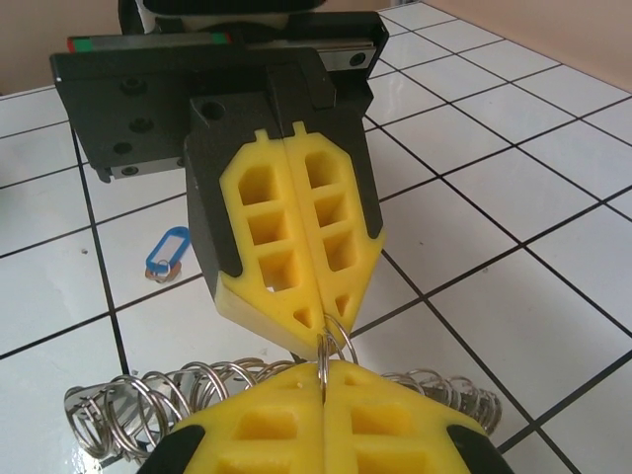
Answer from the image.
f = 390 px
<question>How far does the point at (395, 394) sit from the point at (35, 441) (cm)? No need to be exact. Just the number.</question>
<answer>25</answer>
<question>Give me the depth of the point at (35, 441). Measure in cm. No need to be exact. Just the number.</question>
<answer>22</answer>
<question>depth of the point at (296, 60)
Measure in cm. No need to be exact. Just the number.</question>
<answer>11</answer>
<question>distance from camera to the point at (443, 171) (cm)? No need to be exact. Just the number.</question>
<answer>38</answer>
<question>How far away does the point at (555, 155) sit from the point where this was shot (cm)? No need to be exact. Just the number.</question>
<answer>39</answer>
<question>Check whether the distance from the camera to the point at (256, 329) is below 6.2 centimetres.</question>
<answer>No.</answer>
